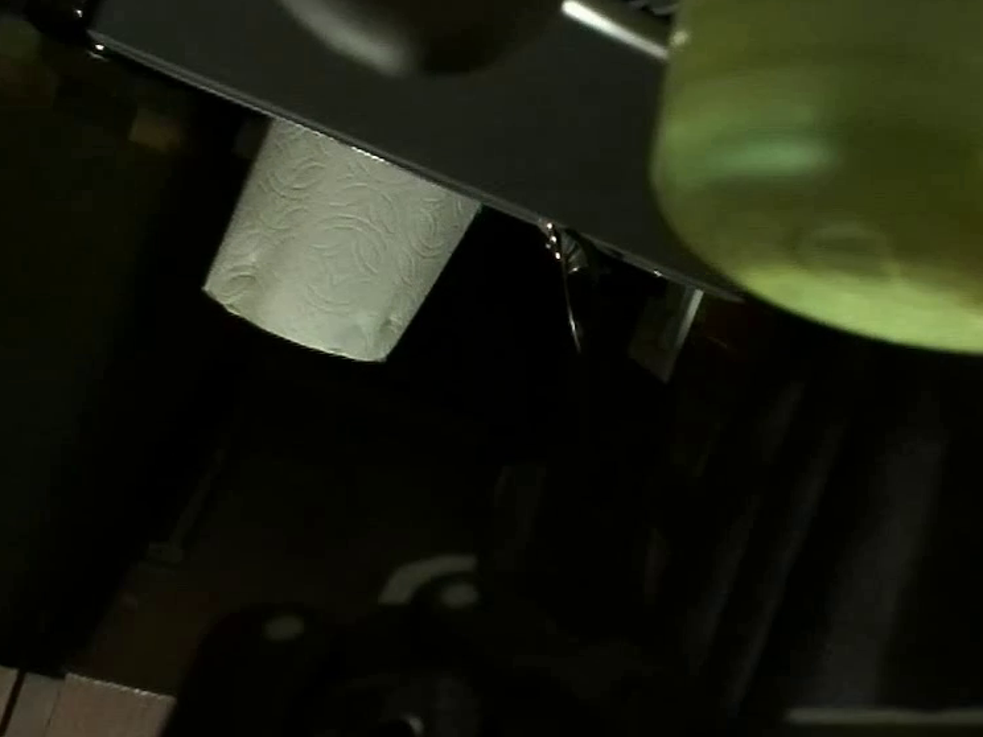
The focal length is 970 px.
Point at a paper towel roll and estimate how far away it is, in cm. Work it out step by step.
Pixel: (348, 227)
Endpoints: (236, 207), (429, 291)
Span in the image = sqrt((429 - 236)^2 + (291 - 207)^2) = 210 px
Physical span: about 12.8 cm
Distance from the camera = focal length * physical span / span in the image = 970 * 12.8 / 210 = 59.1 cm
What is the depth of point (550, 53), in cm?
44.2
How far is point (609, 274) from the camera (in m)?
0.497
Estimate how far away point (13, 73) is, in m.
1.312
